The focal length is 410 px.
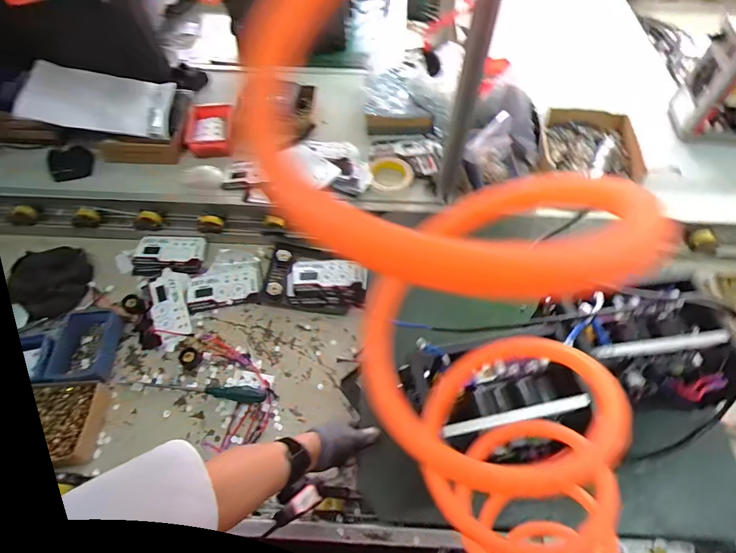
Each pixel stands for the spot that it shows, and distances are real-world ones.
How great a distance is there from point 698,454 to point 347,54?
1.25 meters

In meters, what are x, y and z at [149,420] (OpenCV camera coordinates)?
(-0.394, 0.259, 0.746)

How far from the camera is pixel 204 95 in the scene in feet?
3.54

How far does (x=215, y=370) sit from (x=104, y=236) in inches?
15.69

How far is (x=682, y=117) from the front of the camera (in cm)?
101.2

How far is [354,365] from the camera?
80.2cm

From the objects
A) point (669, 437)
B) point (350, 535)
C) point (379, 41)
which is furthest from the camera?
point (379, 41)

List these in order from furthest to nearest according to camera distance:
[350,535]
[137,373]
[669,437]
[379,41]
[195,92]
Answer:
[379,41] > [195,92] > [137,373] > [669,437] > [350,535]

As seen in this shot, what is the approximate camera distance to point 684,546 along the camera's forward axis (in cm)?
57.9

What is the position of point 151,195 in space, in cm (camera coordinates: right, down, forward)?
(-47.7, -17.8, 90.8)

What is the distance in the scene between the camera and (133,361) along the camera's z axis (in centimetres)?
80.5

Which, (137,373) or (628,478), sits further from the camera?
(137,373)

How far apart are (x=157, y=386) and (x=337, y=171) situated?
59.1cm

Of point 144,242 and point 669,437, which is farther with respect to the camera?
point 144,242

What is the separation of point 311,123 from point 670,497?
98.7 cm

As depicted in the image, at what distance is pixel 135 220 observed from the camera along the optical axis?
90.0 cm

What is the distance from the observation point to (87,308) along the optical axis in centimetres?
83.8

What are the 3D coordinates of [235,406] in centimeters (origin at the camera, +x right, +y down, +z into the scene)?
(-24.4, 23.8, 75.9)

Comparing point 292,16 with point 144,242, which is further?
point 292,16

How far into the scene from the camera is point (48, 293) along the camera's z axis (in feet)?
2.70

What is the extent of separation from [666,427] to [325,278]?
0.66 meters

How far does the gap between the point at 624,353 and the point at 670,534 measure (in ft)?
0.91

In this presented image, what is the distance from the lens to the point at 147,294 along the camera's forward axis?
86.2cm
